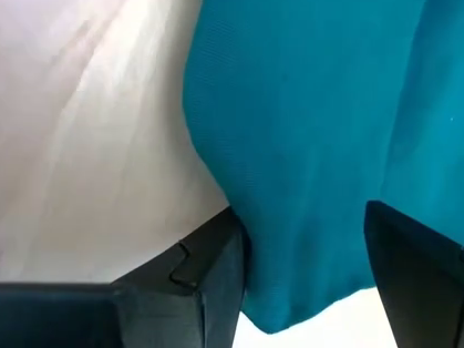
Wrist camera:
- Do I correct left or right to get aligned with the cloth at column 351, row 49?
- right
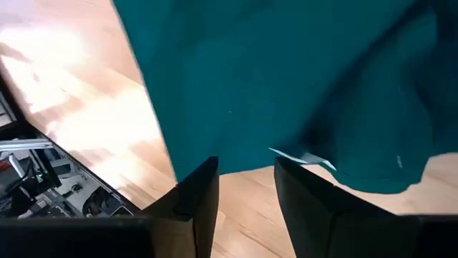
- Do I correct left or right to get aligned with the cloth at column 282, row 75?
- right
